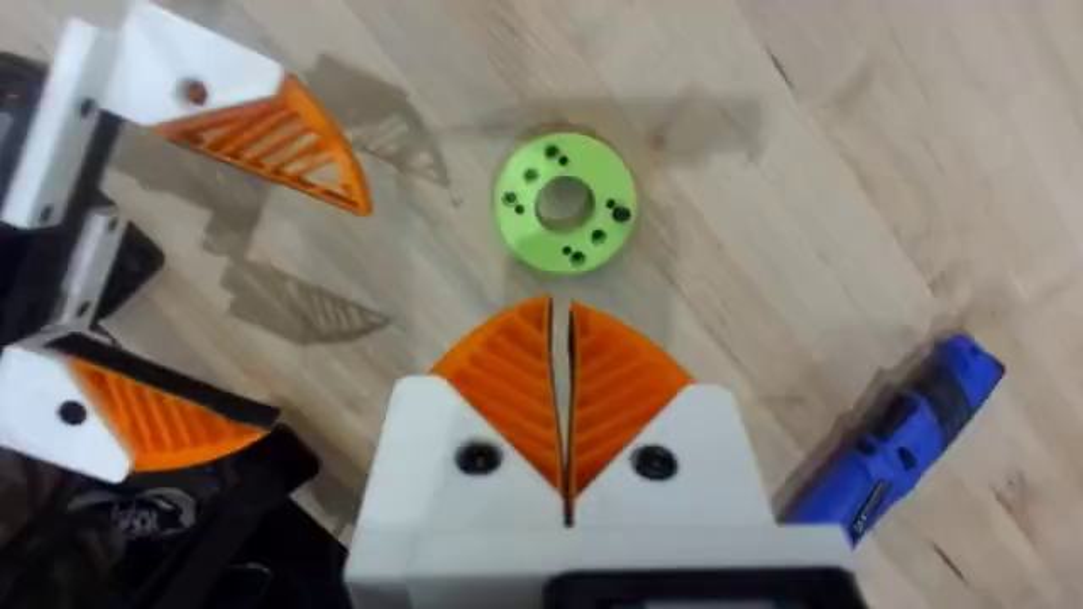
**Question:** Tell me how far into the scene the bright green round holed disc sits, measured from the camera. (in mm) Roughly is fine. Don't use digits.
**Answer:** three hundred ninety-seven millimetres

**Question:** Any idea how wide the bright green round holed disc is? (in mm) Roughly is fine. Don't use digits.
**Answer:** eighty-seven millimetres

